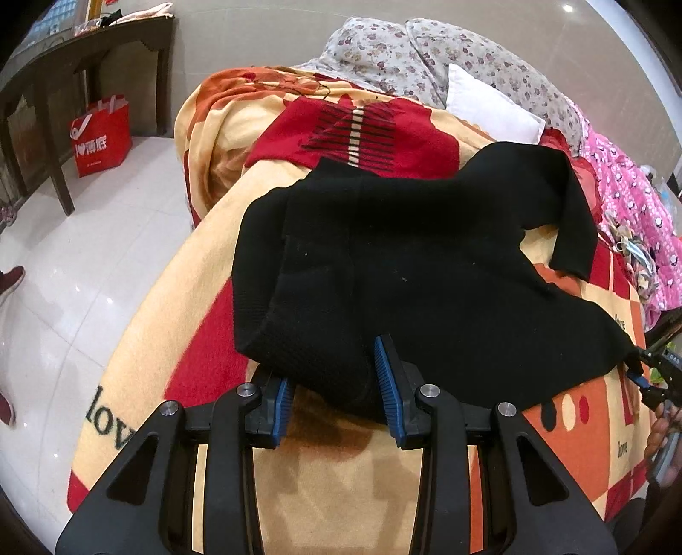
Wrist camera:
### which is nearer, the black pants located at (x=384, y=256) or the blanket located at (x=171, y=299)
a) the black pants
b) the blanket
b)

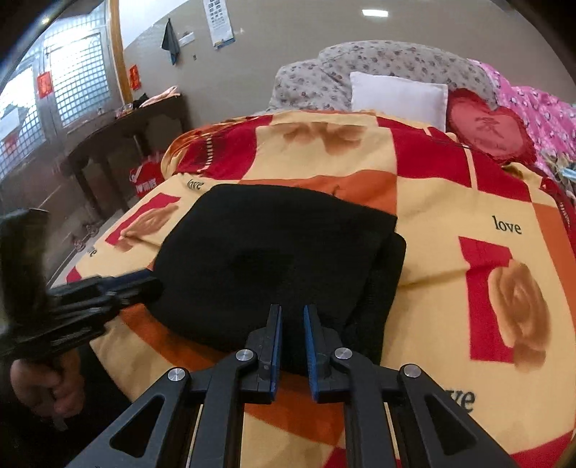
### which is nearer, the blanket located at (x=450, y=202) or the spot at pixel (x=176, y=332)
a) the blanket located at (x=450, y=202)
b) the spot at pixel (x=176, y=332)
b)

